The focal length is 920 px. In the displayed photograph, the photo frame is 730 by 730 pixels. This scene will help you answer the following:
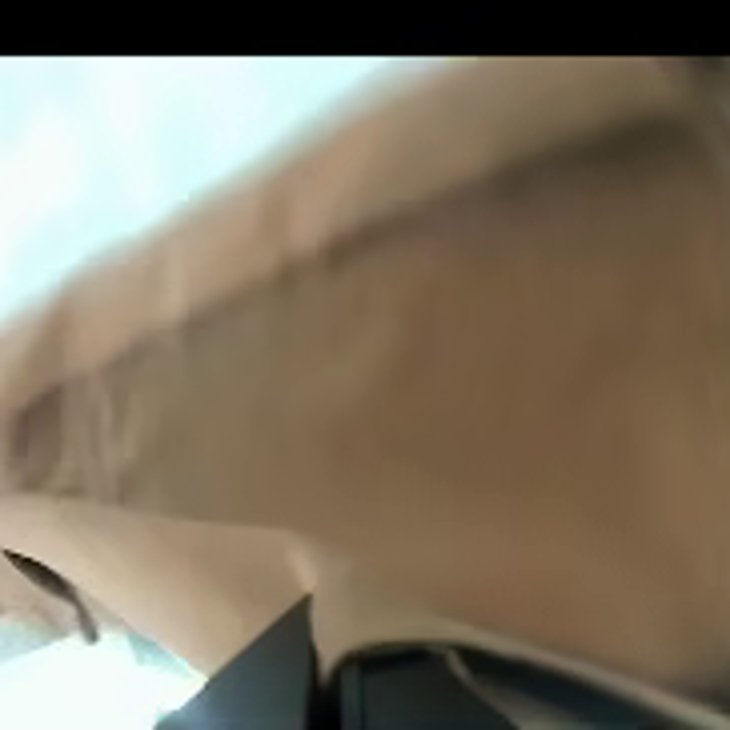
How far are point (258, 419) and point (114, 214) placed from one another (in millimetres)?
127

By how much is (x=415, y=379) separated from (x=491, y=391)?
30 mm

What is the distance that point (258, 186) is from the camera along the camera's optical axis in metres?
0.331

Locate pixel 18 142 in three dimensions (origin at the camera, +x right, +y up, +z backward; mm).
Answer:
(-177, 113, -473)

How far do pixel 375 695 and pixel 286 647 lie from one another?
2.3 cm

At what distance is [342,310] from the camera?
12.56 inches

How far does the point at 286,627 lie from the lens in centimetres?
16.8

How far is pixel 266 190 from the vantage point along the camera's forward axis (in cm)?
32.8

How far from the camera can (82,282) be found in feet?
1.492

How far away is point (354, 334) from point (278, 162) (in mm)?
64

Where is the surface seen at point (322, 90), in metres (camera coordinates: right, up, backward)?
(-0.013, 0.085, -0.293)

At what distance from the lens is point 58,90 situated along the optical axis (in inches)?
16.78

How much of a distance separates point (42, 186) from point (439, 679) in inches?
15.35

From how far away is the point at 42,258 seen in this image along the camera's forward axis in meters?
0.486

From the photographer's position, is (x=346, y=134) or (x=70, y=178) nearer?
(x=346, y=134)

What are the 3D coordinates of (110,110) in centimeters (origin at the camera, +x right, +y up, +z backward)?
(-10.8, 10.7, -39.4)

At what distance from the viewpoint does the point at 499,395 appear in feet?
0.903

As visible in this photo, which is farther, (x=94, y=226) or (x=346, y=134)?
(x=94, y=226)

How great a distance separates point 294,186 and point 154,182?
3.60 inches

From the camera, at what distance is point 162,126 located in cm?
36.7
